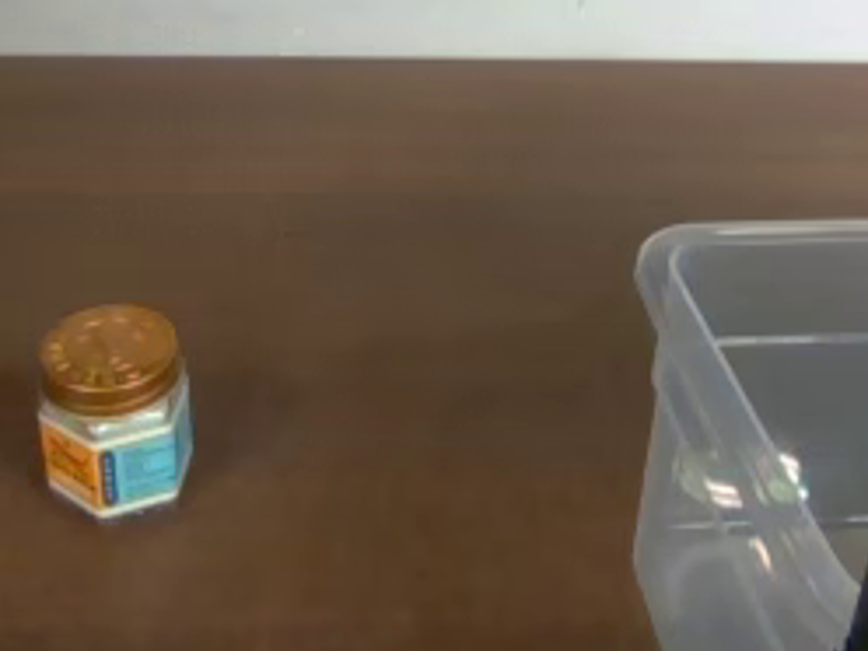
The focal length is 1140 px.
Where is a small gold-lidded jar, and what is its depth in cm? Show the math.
Position in the image: (117, 390)
Opposite edges: (115, 306), (115, 516)
Size in pixels = 516 − 306 = 210 px
Physical size ≈ 6.1 cm
Distance = focal length × physical size ÷ size in pixels = 1140 × 6.1 ÷ 210 = 33.1 cm
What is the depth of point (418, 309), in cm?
43.1
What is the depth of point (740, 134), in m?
0.56
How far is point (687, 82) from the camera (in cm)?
61.7
